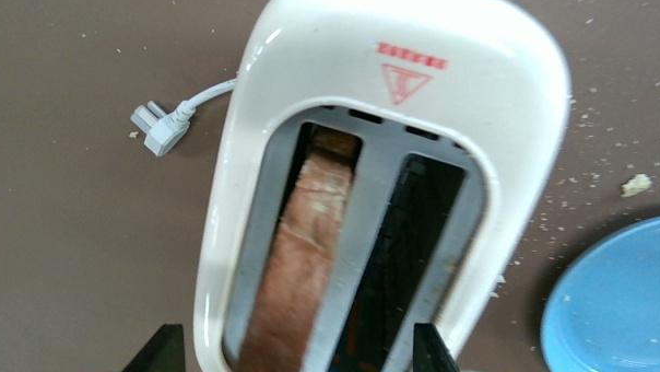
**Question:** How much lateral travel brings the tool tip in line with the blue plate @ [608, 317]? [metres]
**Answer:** Right 0.244 m.

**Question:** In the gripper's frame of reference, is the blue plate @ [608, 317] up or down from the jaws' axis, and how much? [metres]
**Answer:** Down 0.072 m.

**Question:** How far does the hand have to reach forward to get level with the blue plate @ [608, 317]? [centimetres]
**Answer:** Approx. 17.9 cm.

